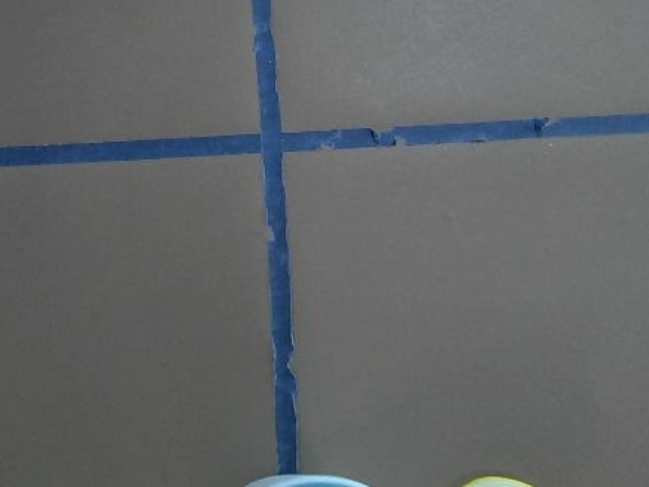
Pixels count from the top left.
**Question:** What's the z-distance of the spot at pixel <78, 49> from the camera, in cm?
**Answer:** 32 cm.

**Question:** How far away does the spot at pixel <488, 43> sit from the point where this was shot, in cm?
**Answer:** 34 cm.

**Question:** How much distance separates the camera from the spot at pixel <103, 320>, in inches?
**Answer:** 12 in.

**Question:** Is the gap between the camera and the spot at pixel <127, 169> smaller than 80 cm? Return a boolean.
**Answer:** True

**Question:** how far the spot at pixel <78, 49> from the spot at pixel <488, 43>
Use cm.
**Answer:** 20 cm.

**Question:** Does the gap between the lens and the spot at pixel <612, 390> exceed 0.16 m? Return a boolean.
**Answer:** True

